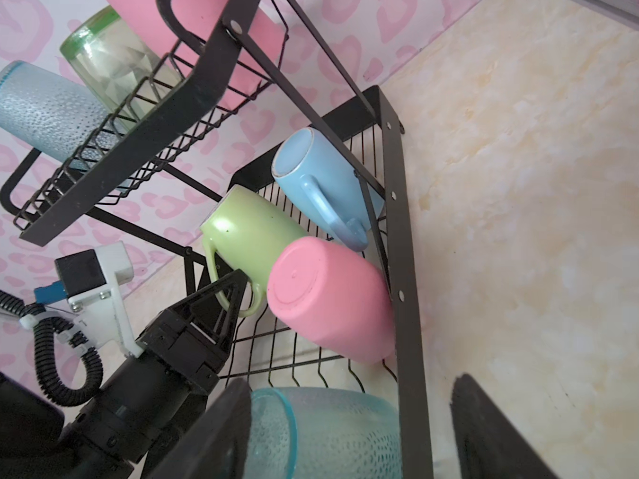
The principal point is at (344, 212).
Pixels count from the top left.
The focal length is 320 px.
Please determine the vector pointing from the gripper's fingertips to the pale green mug, with components in mm along the camera axes (x right, y down, z forward). Answer: [-101, -34, 226]
